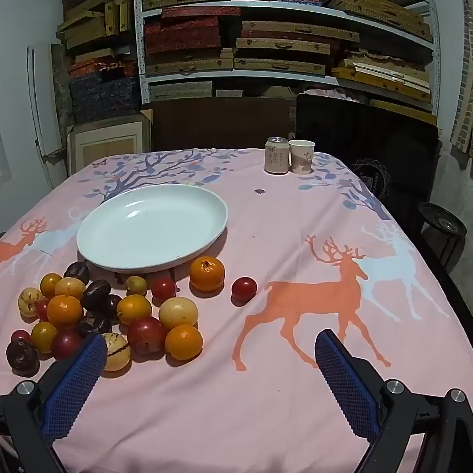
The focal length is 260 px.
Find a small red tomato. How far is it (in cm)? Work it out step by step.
Location: (244, 287)
Edge pixels: (231, 289), (257, 289)
Apparent size = 257 - 231 = 26 px
Real size ≈ 3.1 cm
Distance from the camera = focal length * real size / apparent size = 260 * 3.1 / 26 = 31.0 cm
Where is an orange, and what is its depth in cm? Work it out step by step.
Location: (184, 342)
Edge pixels: (166, 351), (200, 334)
Apparent size = sqrt((200 - 166)^2 + (351 - 334)^2) = 38 px
Real size ≈ 3.8 cm
Distance from the camera = focal length * real size / apparent size = 260 * 3.8 / 38 = 26.0 cm
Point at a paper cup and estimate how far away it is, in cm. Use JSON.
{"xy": [300, 149], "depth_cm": 59.8}
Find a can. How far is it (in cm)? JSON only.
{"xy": [277, 151], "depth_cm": 60.5}
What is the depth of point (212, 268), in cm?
31.5
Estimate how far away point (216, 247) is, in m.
0.400
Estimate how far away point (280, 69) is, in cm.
115.0
